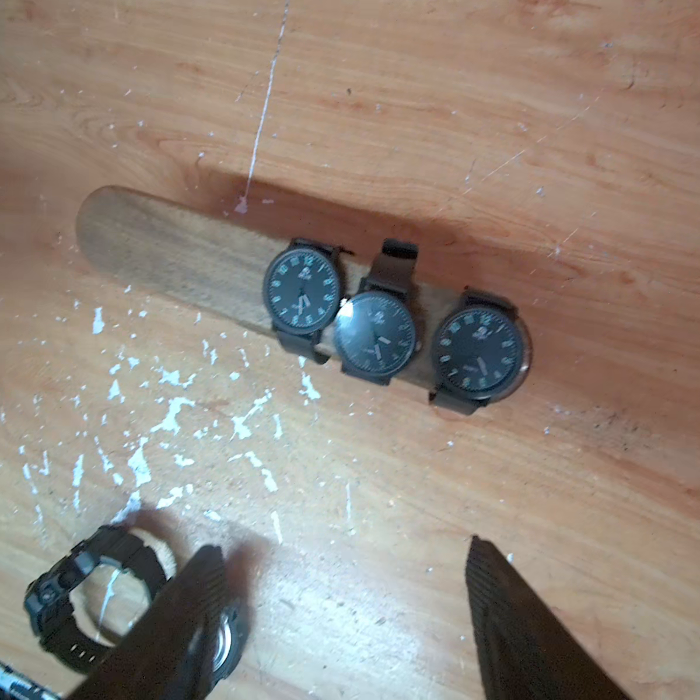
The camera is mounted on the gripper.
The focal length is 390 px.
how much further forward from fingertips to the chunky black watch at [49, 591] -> roughly 0.078 m
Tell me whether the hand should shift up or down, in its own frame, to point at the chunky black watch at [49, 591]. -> down
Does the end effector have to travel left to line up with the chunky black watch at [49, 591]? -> yes
